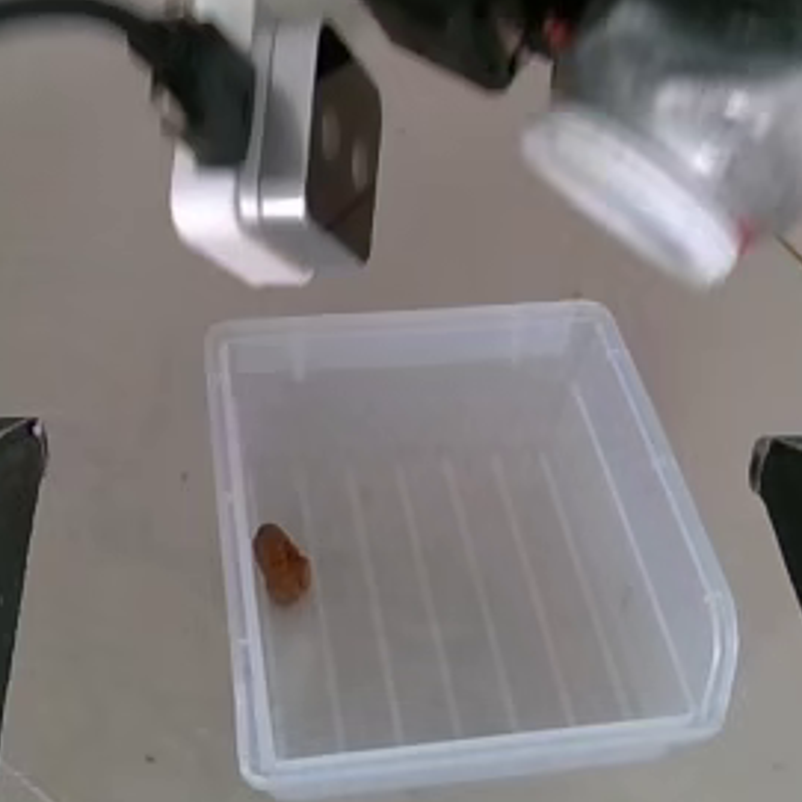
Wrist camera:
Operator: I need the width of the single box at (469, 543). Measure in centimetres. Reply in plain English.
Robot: A grasp on the single box at (469, 543) requires a jaw opening of about 10.7 centimetres.
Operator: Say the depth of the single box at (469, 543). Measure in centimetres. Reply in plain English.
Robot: The depth of the single box at (469, 543) is 29.0 centimetres.
